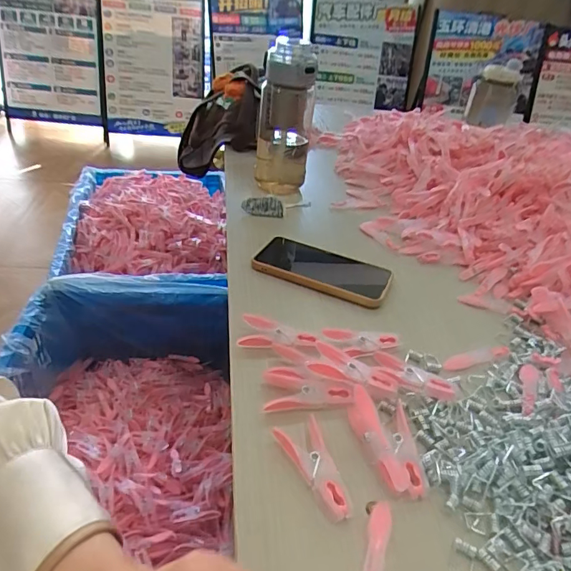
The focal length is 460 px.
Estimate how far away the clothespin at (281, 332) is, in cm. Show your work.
Endpoints: (245, 323), (317, 337)
Physical size ≈ 7.0 cm
Size in pixels = √((317 − 245)² + (337 − 323)²) = 73 px
Depth = focal length × physical size / size in pixels = 460 × 7.0 / 73 = 44.1 cm
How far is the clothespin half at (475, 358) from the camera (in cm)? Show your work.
Endpoints: (442, 367), (508, 349)
Physical size ≈ 6.6 cm
Size in pixels = √((508 − 442)² + (367 − 349)²) = 68 px
Depth = focal length × physical size / size in pixels = 460 × 6.6 / 68 = 44.6 cm
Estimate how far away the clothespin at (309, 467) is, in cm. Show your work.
Endpoints: (308, 419), (350, 516)
Physical size ≈ 7.5 cm
Size in pixels = √((350 − 308)² + (516 − 419)²) = 106 px
Depth = focal length × physical size / size in pixels = 460 × 7.5 / 106 = 32.5 cm
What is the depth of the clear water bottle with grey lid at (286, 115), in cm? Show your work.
Endpoints: (296, 39), (277, 195)
Physical size ≈ 23.6 cm
Size in pixels = √((296 − 277)² + (195 − 39)²) = 157 px
Depth = focal length × physical size / size in pixels = 460 × 23.6 / 157 = 69.1 cm
